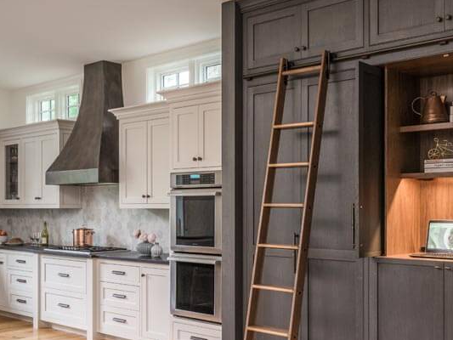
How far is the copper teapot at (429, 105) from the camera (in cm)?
387.9
